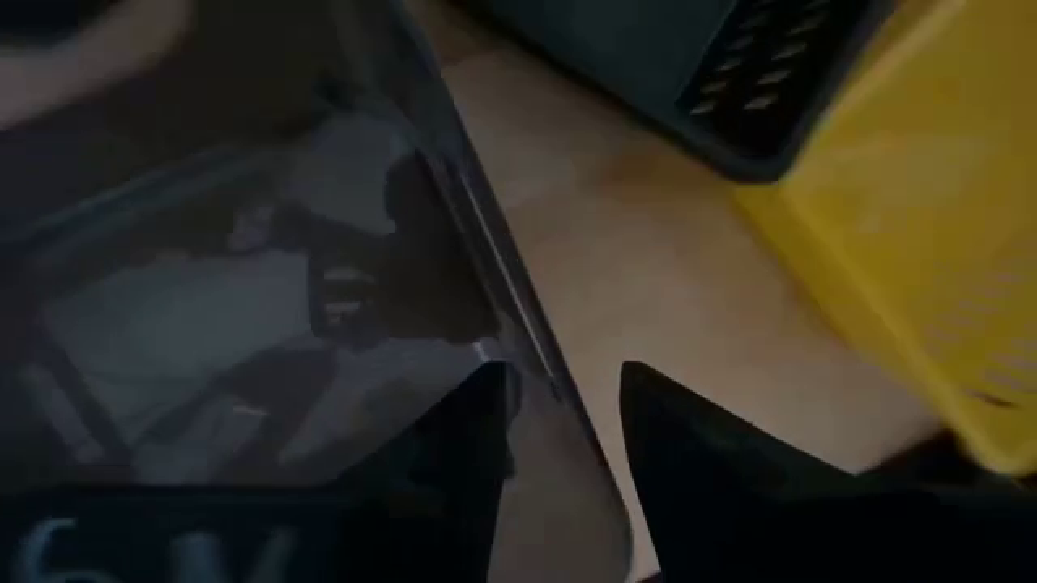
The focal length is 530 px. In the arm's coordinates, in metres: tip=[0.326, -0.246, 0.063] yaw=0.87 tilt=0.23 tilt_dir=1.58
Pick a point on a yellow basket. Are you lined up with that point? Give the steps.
Yellow basket: at (898, 216)
Going straight down, the gripper lands at: (518, 316)
Gap right in the image ≈ 0.133 m
Gap up in the image ≈ 0.031 m
Image right, in the arm's axes = (cos(yaw), sin(yaw)) = (cos(0.87), sin(0.87)) = (0.645, 0.764)
Image up, in the arm's axes = (-sin(yaw), cos(yaw)) = (-0.764, 0.645)
Move = gap right × image right + gap up × image up = 0.133 × (0.645, 0.764) + 0.031 × (-0.764, 0.645) = (0.062, 0.122) m
Goal = tip + move = (0.326, -0.246) + (0.062, 0.122) = (0.388, -0.124) m
Distance to move = √(0.062² + 0.122²) = 0.137 m
Lined up (within 0.02 m)? 0.137 ≥ 0.02, so no
